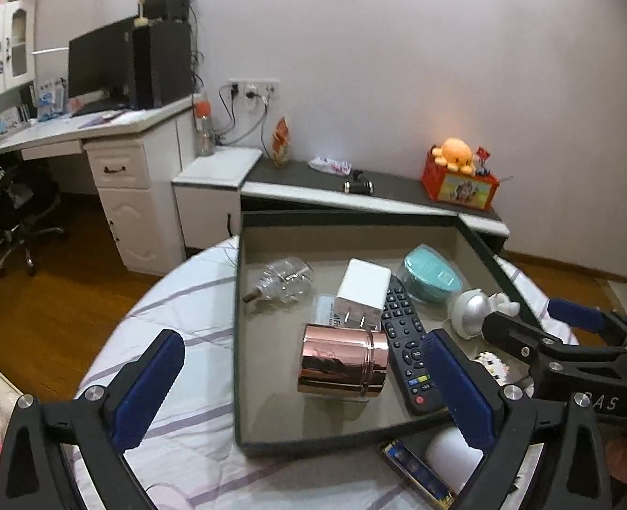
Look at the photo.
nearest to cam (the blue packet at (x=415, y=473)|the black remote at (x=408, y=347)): blue packet
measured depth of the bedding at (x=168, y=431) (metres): 0.17
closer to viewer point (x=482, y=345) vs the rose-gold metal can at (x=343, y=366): rose-gold metal can at (x=343, y=366)
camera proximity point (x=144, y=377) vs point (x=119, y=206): point (x=144, y=377)
